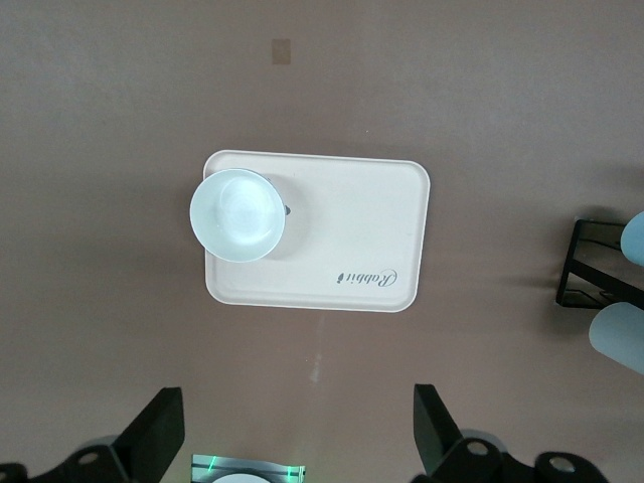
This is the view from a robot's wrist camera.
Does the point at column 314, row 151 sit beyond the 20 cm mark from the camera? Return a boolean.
True
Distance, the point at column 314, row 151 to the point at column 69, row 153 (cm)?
~33.0 cm
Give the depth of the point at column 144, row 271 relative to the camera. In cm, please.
~56.5 cm
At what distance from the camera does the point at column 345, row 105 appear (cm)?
~50.8 cm
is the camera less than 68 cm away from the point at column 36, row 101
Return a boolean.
True
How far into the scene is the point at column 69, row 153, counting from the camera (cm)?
~52.1 cm
